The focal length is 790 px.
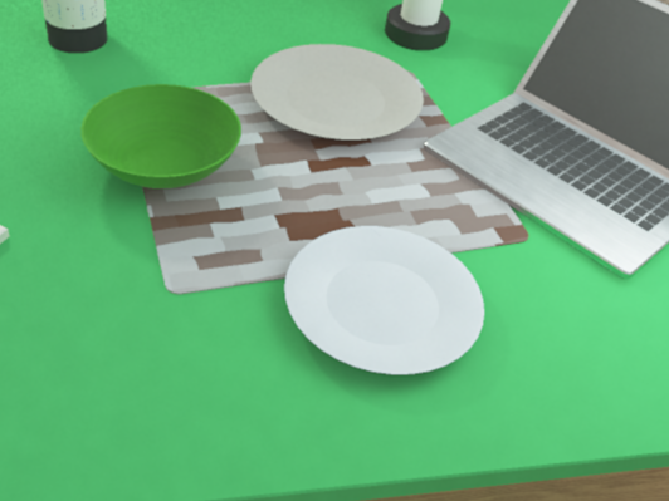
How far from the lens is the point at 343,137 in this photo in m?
1.02

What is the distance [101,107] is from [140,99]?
2.23 inches

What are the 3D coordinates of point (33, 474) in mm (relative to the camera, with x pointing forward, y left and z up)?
(658, 255, -190)

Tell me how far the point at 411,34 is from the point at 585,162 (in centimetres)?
35.4

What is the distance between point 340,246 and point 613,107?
1.540ft

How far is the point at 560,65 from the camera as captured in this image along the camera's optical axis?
113.4 cm

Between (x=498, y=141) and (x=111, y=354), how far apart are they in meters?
0.59

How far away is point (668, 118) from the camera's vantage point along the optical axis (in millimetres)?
1056

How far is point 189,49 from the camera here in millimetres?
1183

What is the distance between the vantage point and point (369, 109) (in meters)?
1.11

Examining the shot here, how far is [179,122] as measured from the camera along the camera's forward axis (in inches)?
39.85

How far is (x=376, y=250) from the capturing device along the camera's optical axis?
893mm

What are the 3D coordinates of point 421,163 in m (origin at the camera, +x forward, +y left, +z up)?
(1.036, -0.114, 0.114)

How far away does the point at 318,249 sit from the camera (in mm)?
876

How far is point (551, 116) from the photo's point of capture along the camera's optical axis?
1.13 metres

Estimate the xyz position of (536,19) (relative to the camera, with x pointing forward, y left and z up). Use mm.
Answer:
(1382, -351, 403)

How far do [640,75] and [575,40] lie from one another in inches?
4.17
